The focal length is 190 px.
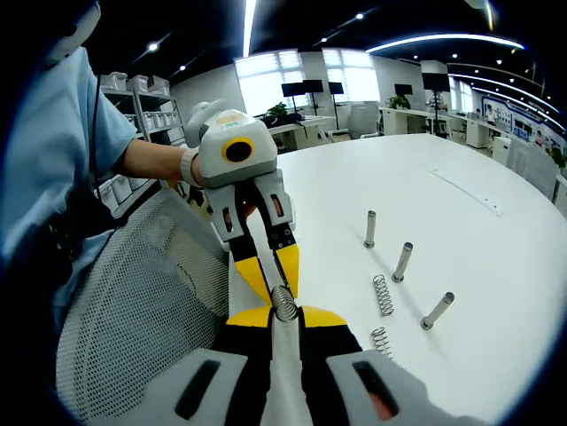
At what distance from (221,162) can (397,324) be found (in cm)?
24.6

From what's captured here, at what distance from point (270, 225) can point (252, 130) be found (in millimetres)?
87

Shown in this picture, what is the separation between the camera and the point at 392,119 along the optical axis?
2925 mm

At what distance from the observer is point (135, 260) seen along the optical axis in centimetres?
18.3

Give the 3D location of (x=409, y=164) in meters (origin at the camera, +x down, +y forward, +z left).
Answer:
(-0.176, 0.491, -0.396)

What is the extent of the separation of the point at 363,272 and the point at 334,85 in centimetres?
485.9

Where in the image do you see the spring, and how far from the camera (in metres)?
(283, 303), 0.120 metres

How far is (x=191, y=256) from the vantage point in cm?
29.1

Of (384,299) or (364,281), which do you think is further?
(364,281)

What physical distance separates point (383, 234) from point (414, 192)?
0.184m

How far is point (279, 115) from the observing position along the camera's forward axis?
2016 mm

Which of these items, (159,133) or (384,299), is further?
(159,133)

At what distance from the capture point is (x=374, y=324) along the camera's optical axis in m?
0.167

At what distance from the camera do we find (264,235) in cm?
34.0

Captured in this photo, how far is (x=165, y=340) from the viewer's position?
0.157 metres

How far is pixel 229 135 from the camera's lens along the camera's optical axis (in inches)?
5.34

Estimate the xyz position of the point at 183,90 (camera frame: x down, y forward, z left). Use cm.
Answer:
(-313.5, 321.2, 250.9)
